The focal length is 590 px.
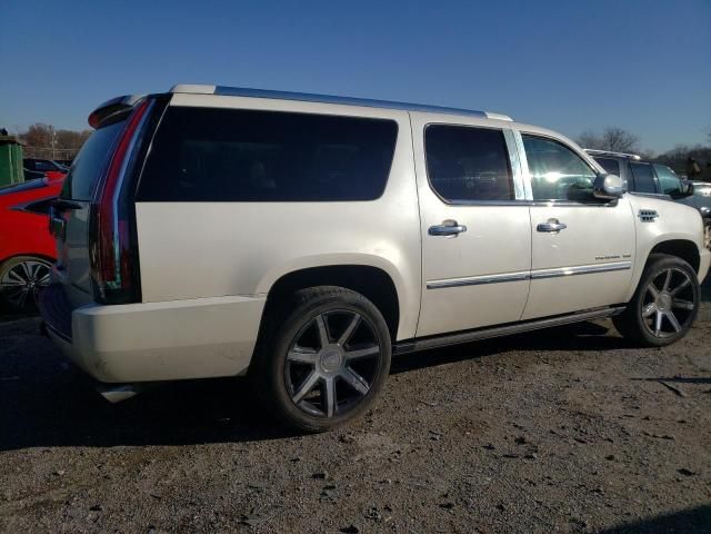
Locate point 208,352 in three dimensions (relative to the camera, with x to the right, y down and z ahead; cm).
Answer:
(-77, 44, 305)

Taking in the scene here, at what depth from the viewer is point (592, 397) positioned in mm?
3994

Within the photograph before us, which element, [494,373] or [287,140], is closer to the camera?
[287,140]

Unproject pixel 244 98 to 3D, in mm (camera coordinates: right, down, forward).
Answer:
(-613, -934, 3260)

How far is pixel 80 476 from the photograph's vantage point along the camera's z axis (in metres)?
2.94

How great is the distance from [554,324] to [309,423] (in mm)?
2188

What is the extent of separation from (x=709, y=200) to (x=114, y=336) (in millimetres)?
15746

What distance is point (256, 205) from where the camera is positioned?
10.2 feet

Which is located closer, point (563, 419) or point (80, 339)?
point (80, 339)

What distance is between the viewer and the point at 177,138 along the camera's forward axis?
3.02 metres

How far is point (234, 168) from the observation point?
124 inches

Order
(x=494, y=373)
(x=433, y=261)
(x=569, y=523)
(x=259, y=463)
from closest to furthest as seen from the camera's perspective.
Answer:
(x=569, y=523) → (x=259, y=463) → (x=433, y=261) → (x=494, y=373)

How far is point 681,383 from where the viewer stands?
169 inches

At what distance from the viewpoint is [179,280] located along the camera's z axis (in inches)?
115

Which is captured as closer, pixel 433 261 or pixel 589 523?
pixel 589 523

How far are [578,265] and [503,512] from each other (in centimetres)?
235

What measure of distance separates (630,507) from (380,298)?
176 cm

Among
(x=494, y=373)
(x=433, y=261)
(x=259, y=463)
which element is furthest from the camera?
(x=494, y=373)

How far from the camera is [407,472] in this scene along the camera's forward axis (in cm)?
297

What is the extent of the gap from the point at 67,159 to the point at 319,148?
33.8m

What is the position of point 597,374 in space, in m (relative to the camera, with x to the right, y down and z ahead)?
(1.84, 0.82, 4.47)

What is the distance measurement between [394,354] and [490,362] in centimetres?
134

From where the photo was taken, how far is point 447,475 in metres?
2.95
